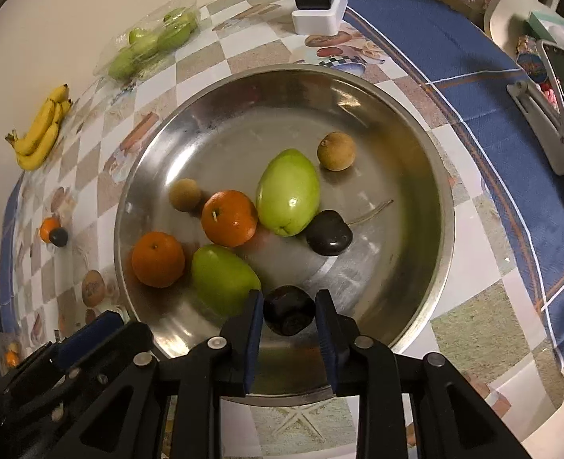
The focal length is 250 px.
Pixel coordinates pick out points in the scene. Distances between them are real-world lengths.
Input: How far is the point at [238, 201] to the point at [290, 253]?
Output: 4.7 centimetres
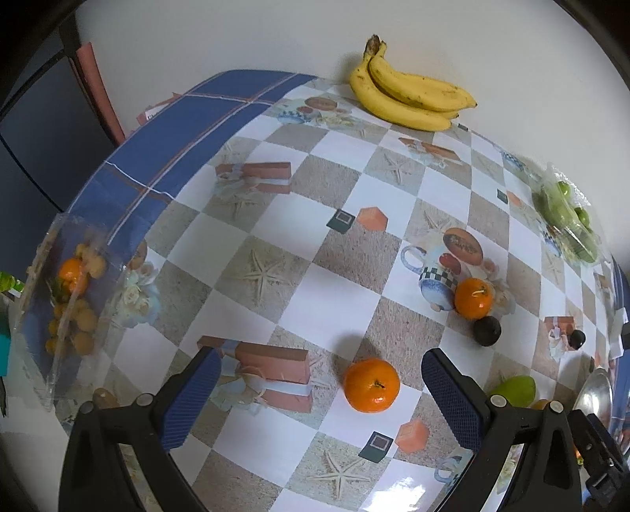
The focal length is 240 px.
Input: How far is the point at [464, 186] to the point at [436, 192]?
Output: 5.4 centimetres
